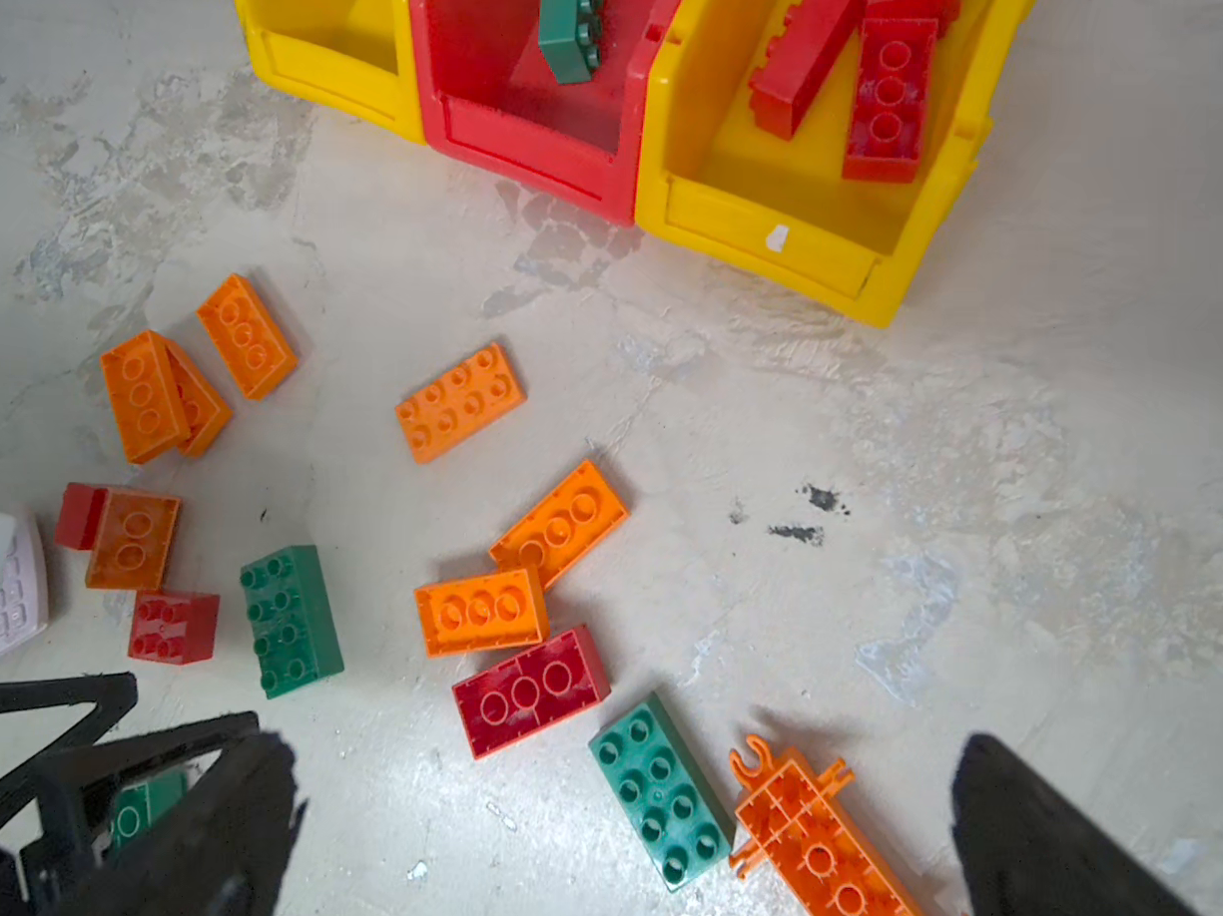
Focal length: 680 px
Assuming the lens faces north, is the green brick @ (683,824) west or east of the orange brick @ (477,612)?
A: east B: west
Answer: A
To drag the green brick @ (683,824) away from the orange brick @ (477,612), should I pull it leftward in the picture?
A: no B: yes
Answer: A
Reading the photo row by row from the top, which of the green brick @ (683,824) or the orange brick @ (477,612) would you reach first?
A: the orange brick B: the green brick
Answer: A
